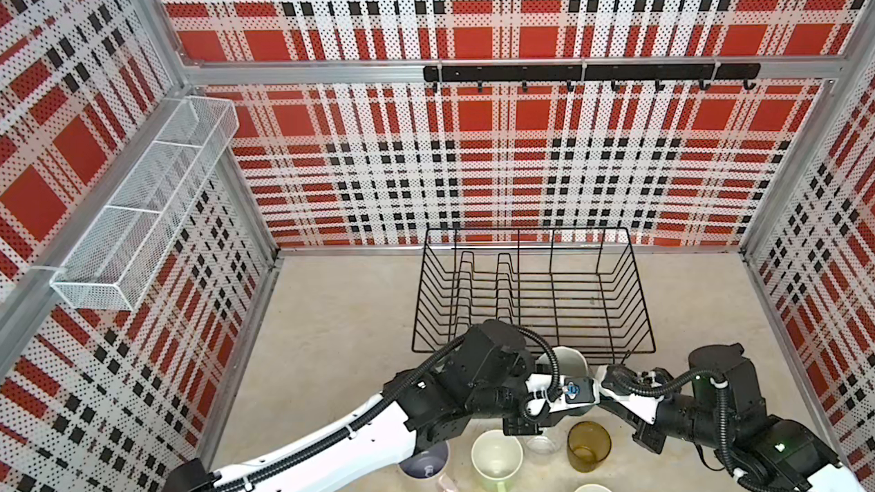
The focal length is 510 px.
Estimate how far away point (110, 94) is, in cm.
76.5
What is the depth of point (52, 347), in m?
0.66
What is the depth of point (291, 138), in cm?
104.5
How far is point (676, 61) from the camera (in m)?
0.90
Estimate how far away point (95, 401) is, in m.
0.73
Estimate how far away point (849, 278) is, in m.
0.94
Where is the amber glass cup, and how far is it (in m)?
(589, 444), 0.901 m
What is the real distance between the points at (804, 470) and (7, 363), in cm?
85.8
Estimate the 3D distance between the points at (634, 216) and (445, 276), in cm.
48.5
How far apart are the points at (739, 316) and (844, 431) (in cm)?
28.7
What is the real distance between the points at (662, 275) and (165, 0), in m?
1.10
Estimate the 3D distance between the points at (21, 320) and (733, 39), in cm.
111.5
